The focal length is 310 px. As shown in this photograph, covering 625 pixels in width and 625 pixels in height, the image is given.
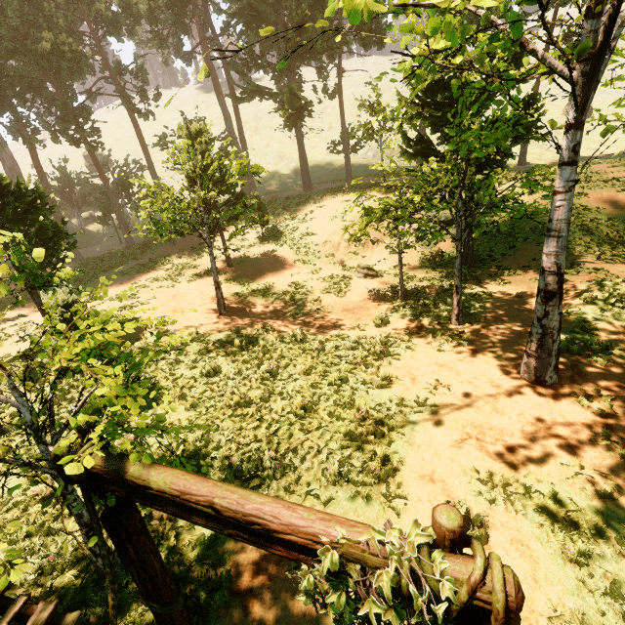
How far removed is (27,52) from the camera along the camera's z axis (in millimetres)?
23156

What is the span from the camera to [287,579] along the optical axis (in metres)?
4.77

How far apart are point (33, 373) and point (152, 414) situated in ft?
20.5

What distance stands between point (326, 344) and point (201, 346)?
4790mm

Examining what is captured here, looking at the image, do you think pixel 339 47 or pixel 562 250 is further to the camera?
pixel 339 47

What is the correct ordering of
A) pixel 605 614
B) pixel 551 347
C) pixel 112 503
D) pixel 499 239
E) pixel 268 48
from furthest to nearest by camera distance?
pixel 268 48 → pixel 499 239 → pixel 551 347 → pixel 605 614 → pixel 112 503

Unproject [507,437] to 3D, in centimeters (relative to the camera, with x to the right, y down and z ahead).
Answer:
(424, 271, 680)

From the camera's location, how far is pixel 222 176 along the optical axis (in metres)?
20.0

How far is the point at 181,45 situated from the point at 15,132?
17125 millimetres

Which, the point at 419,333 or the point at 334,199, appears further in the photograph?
the point at 334,199

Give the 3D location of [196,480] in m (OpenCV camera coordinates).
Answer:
(-0.92, 1.34, 2.48)

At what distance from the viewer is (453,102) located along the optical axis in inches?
667

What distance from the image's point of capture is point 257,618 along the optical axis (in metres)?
4.43

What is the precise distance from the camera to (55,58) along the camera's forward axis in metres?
23.8

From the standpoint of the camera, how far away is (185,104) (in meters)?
73.8

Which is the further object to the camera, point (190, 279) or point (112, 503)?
point (190, 279)

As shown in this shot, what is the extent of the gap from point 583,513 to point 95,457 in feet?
24.3

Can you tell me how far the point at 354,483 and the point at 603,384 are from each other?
23.2 ft

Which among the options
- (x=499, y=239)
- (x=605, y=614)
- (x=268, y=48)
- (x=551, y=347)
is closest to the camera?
(x=605, y=614)

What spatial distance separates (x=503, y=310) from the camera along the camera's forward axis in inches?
482

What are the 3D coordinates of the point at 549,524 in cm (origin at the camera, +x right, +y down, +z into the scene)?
(390, 350, 515)

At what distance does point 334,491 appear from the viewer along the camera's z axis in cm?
590

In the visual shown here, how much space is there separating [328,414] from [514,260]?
1534cm
